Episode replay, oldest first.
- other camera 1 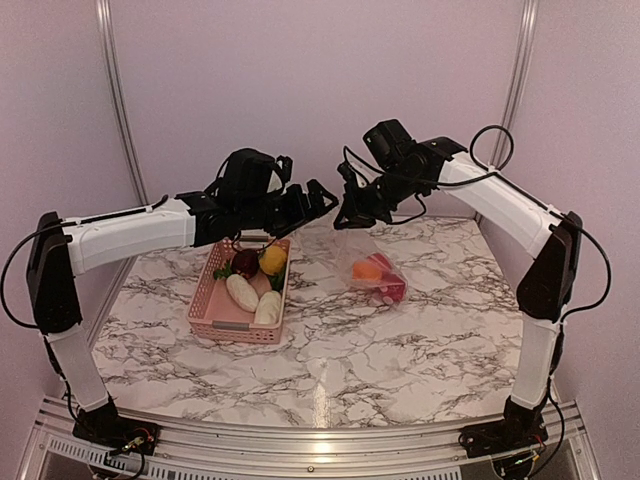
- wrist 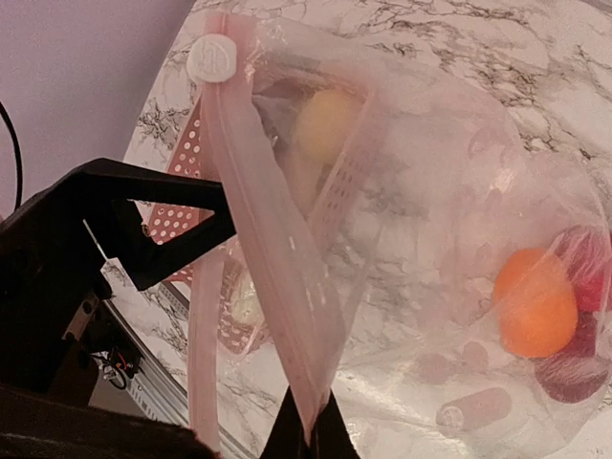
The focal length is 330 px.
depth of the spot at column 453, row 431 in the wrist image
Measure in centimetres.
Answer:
roughly 26.4 cm
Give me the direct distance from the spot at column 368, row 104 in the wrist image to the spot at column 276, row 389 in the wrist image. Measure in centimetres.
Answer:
roughly 34.6 cm
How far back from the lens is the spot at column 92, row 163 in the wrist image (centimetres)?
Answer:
roughly 13.1 cm
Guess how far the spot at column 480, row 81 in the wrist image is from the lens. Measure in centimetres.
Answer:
roughly 28.1 cm
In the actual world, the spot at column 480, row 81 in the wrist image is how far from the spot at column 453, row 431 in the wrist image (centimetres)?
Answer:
roughly 35.8 cm
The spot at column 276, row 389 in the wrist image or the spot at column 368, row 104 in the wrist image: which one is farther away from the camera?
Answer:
the spot at column 276, row 389 in the wrist image
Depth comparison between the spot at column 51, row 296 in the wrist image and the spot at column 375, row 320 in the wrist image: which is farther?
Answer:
the spot at column 375, row 320 in the wrist image
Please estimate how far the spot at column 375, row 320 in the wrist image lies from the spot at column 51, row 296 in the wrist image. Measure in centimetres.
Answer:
roughly 28.5 cm
